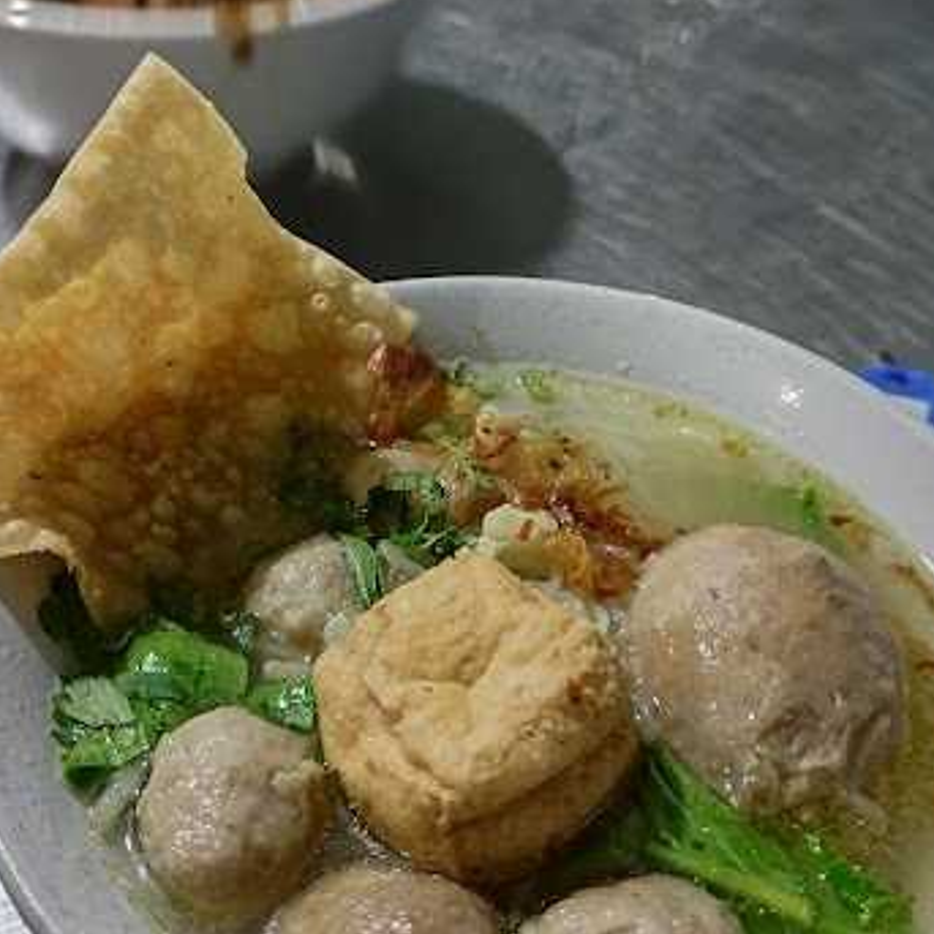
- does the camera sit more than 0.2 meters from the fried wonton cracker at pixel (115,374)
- yes
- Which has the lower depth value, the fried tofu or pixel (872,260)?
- the fried tofu
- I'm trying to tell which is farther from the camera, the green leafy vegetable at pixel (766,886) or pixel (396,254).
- pixel (396,254)
